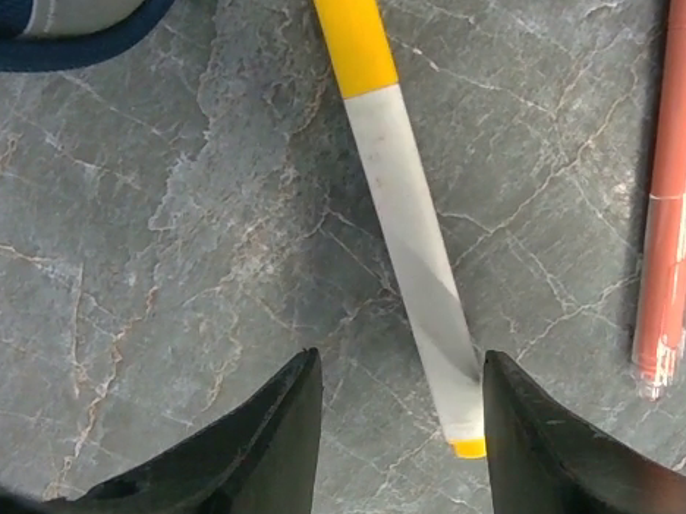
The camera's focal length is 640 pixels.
Looking through the camera, the point at (x=431, y=317) is about fifteen centimetres away.
The point at (x=329, y=469) appears at a camera distance of seventeen centimetres.
The direct distance between the point at (x=329, y=469) and the point at (x=453, y=397) works out to four centimetres.
The point at (x=453, y=397) has a depth from the camera of fifteen centimetres.
The camera is separated from the point at (x=192, y=454) by nine centimetres.
The camera is separated from the point at (x=178, y=415) by seventeen centimetres.
The point at (x=534, y=388) has a depth from the camera of eleven centimetres.
The 3D distance between the point at (x=534, y=388) and the point at (x=431, y=317) comes to four centimetres.
